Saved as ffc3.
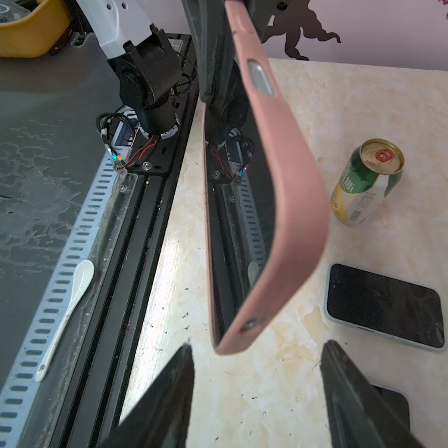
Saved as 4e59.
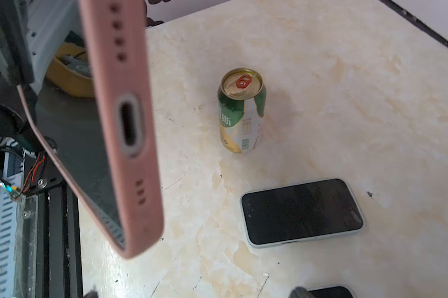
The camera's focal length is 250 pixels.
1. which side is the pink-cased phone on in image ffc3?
right
